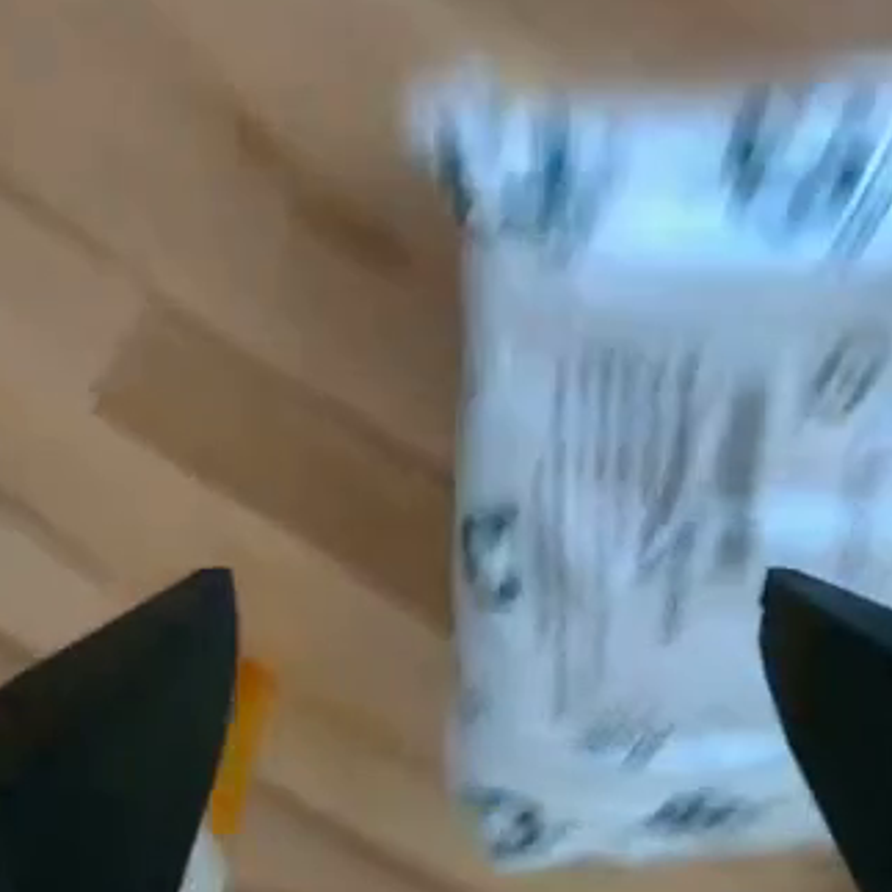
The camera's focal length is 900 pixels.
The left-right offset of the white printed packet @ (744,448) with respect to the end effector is 2in to the right.
